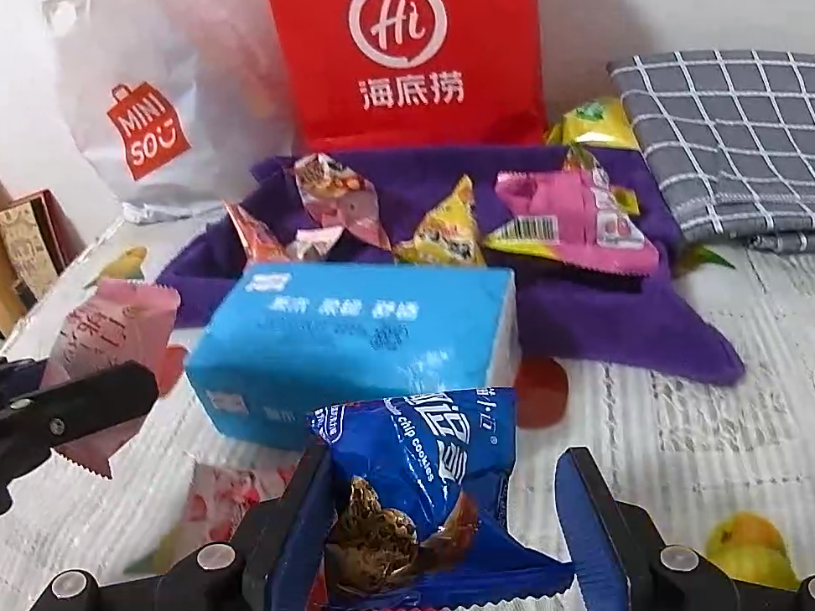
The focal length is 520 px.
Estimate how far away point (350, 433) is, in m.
0.115
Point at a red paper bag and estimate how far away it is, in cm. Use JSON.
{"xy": [402, 0], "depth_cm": 35.9}
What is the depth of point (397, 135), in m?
0.448
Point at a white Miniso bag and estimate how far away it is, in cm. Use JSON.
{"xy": [174, 102], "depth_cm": 40.4}
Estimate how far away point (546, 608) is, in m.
0.179
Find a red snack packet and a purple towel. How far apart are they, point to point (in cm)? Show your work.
Red snack packet: pixel (337, 196), depth ≈ 36.1 cm
Purple towel: pixel (598, 318), depth ≈ 26.3 cm
Offset in the image plane ≈ 18.2 cm
Depth offset = 36.1 - 26.3 = 9.8 cm
Total distance = √(offset in the image plane² + depth offset²) = √(18.2² + 9.8²) = 20.7 cm
